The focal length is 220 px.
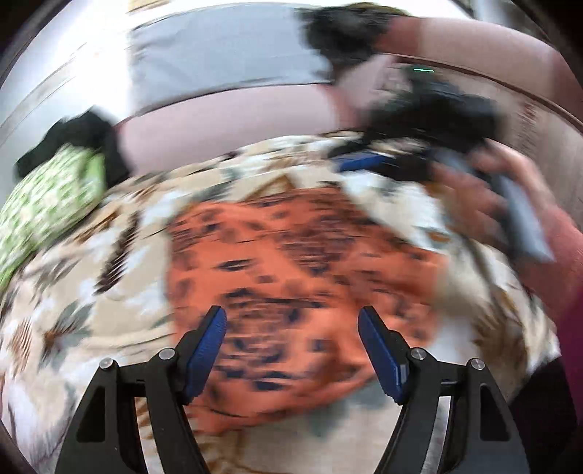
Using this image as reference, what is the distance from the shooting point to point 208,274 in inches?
7.64

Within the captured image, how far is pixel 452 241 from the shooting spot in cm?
28.3

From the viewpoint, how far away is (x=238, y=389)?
11.6 centimetres

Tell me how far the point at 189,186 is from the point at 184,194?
0.102 ft

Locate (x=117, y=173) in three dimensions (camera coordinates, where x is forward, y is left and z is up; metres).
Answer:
(0.425, 0.446, 0.198)

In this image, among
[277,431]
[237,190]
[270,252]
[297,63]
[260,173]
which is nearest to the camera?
[277,431]

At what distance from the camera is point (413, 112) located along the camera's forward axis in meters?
0.14

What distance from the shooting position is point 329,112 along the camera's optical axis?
23.34 inches

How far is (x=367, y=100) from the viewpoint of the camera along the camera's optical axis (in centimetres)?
60.9

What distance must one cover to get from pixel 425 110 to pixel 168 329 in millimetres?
320

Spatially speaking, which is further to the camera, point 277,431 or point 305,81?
point 305,81

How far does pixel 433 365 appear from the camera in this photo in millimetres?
61

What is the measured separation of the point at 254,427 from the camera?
0.14m

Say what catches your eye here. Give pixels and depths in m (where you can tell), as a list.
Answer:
- leaf-patterned bedspread (91, 310)
- grey pillow (226, 55)
- reddish sleeve (561, 252)
- pinkish bolster (226, 128): 0.513 m

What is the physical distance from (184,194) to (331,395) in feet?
1.44

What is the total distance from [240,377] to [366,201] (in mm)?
343

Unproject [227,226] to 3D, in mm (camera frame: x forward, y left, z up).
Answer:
(256, 75, 28)

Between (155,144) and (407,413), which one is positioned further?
(155,144)
